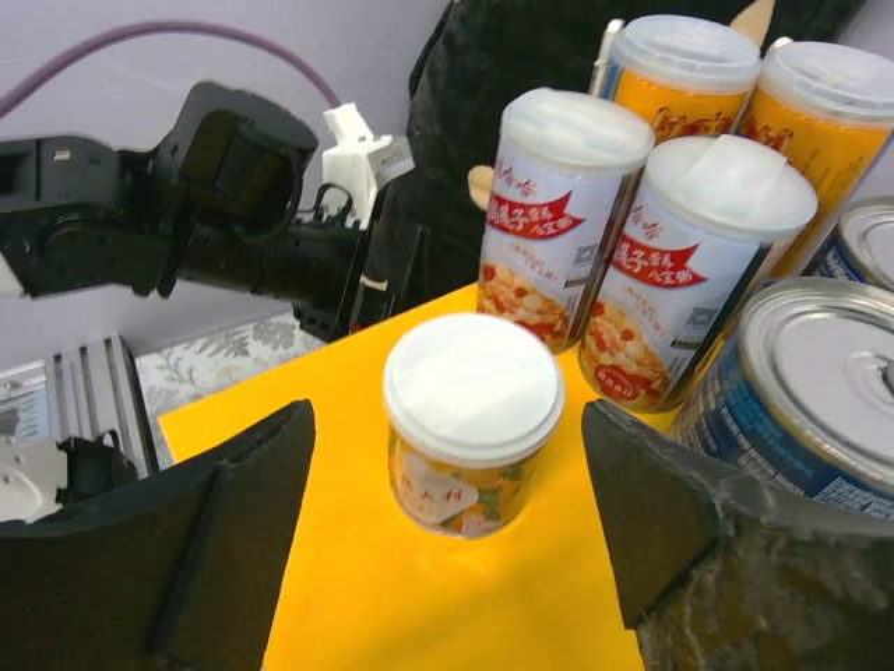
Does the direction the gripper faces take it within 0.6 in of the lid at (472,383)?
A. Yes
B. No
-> B
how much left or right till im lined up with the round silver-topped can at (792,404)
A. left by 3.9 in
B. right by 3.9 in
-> B
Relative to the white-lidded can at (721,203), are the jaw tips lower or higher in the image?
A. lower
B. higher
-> A
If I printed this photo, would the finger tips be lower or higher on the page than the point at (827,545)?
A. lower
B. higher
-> B
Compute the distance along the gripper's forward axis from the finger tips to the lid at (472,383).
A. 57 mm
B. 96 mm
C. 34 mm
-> C
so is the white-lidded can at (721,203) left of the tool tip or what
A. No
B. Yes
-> A
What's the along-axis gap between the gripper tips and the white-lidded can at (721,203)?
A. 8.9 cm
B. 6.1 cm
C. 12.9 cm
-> A
